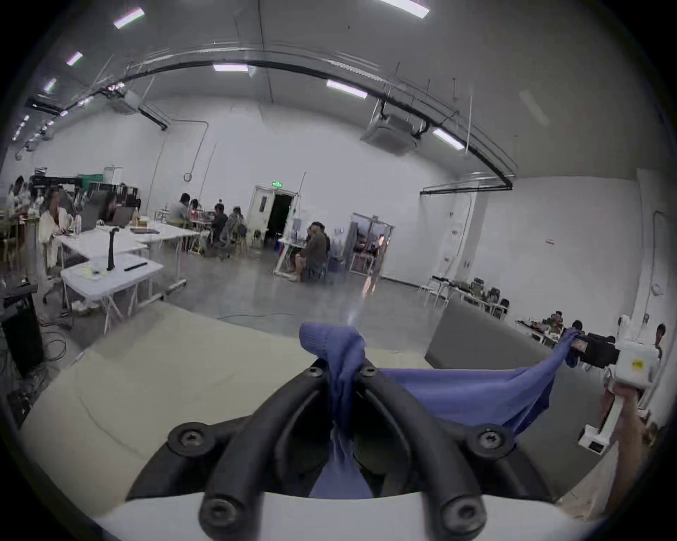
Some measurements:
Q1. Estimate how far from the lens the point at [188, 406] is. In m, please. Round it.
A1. 0.5 meters.

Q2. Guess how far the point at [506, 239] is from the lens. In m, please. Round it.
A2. 5.5 meters.

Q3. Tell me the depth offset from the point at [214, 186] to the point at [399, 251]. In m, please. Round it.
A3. 2.0 meters.

